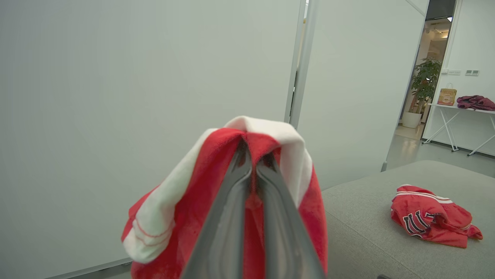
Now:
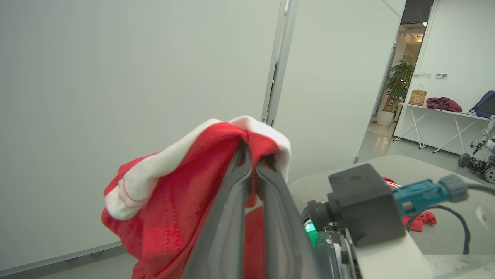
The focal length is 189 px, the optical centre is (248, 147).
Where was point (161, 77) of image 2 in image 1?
[185, 92]
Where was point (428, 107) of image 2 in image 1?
[460, 106]
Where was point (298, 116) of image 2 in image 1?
[321, 123]
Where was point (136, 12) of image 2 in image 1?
[161, 32]
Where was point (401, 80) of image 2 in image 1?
[427, 78]
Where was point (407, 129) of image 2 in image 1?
[437, 131]
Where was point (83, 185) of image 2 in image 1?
[114, 198]
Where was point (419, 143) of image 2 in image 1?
[451, 146]
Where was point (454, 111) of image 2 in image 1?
[489, 110]
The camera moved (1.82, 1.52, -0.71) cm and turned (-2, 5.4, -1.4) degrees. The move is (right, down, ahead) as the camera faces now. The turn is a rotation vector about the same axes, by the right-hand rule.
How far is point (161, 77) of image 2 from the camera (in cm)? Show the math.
Match in image 1: (185, 92)
Lens distortion: small
Corrected for the turn = (185, 92) rotated by (2, -5.4, 1.4) degrees = (165, 81)
Shift in x = 165 − 161 = 4 px, too small to triangulate
Depth by eye ≈ 55.5 cm
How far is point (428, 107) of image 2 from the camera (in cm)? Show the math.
Match in image 1: (460, 106)
Lens distortion: too large to triangulate
Depth by eye ≈ 316.1 cm
